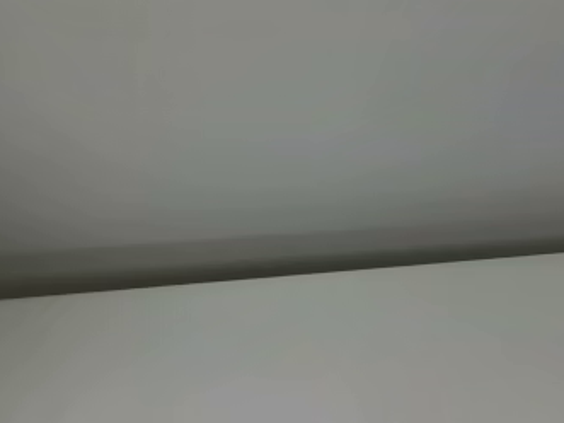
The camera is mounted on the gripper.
pixel [292, 282] further from lens than pixel [188, 43]
Answer yes or no. Answer: yes
pixel [77, 324] further from lens than pixel [140, 33]
Answer yes or no. Answer: yes
the grey wall at [312, 65] further from lens than pixel [258, 186]
Answer yes or no. Answer: no
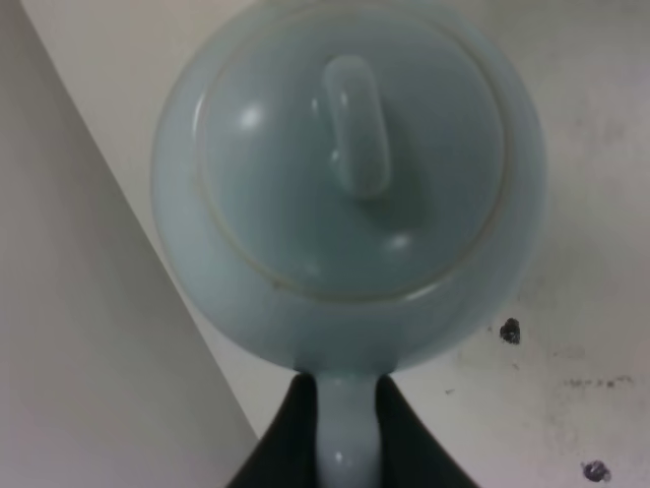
pixel [67, 341] further from lens than pixel [294, 455]
Answer yes or no. Answer: yes
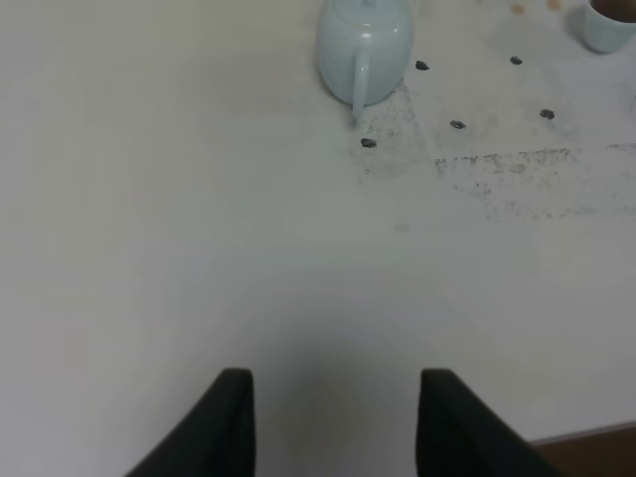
pixel [571, 53] further from lens than the teapot at [365, 46]
Answer yes or no. Answer: yes
